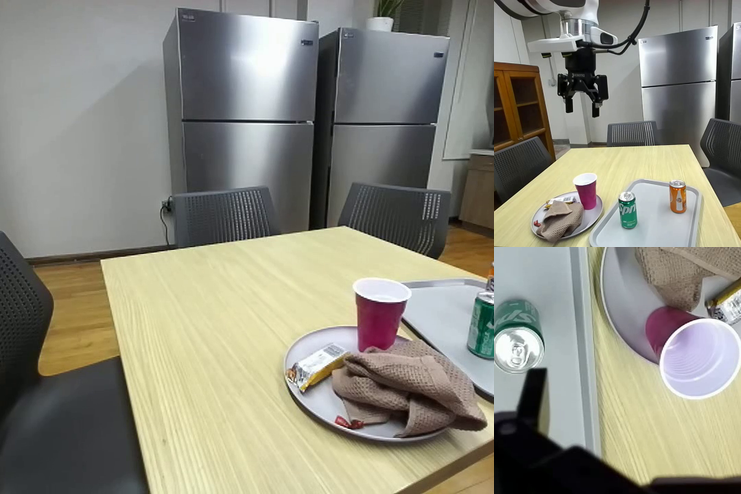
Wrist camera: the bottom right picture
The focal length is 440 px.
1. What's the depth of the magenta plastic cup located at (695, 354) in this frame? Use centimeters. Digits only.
54.9
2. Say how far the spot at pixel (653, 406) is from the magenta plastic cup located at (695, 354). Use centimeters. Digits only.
11.6
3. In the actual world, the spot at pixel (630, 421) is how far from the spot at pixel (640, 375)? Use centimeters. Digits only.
7.1
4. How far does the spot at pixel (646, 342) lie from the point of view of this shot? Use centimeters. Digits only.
58.1
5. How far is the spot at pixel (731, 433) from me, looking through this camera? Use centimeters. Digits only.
67.8
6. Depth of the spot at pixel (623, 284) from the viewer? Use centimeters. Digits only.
54.7
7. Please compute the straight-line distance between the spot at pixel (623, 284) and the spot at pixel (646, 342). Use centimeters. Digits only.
8.4
